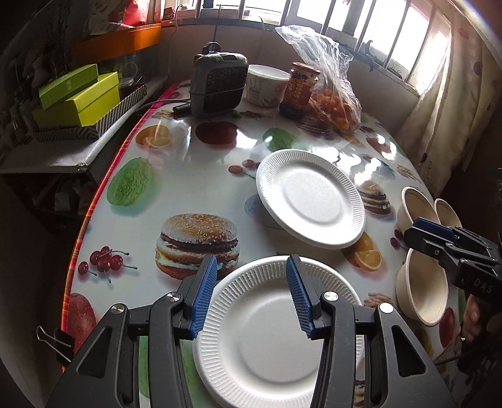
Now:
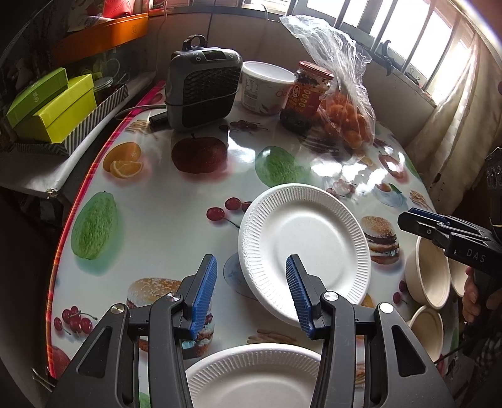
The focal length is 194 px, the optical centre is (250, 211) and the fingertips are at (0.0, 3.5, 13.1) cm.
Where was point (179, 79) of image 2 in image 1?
[203, 74]
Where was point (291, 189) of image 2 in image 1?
[293, 152]
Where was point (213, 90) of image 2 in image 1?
[228, 84]
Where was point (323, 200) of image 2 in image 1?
[319, 162]
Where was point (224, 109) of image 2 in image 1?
[235, 100]
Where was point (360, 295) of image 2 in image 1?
[358, 231]
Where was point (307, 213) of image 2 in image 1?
[307, 170]
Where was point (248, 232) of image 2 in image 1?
[262, 179]
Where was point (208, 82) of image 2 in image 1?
[224, 78]
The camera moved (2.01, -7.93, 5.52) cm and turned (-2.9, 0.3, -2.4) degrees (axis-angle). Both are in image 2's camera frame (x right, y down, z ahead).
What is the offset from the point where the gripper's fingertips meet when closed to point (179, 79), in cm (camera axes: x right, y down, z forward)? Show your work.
Same point in image 1: (203, 74)
Lens distortion: too large to triangulate
Estimated depth ≈ 19.1 cm
Right of the camera ≈ -8.8 cm
Down from the camera ≈ -16.7 cm
From the fingertips = (right, down, depth) − fingertips = (-8.8, -16.7, 19.1) − (0.0, 3.5, 13.1) = (-8.8, -20.2, 6.0) cm
Would the fingertips close on that exact spot? no
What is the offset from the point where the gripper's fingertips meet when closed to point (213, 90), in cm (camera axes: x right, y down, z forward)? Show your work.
Same point in image 1: (228, 84)
Lens distortion: too large to triangulate
Estimated depth ≈ 23.6 cm
Right of the camera ≈ -5.2 cm
Down from the camera ≈ -17.4 cm
From the fingertips = (right, down, depth) − fingertips = (-5.2, -17.4, 23.6) − (0.0, 3.5, 13.1) = (-5.2, -20.9, 10.5) cm
Would the fingertips close on that exact spot? no
